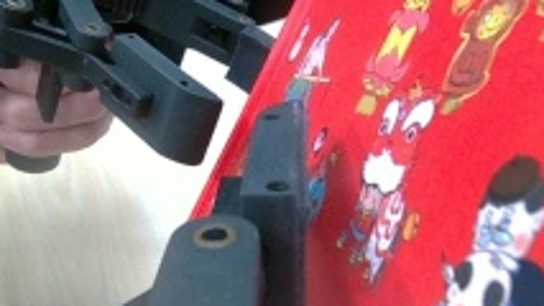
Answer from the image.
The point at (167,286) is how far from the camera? 6.4 centimeters
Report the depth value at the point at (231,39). 22.0 centimeters
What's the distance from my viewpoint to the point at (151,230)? 36.8 centimeters
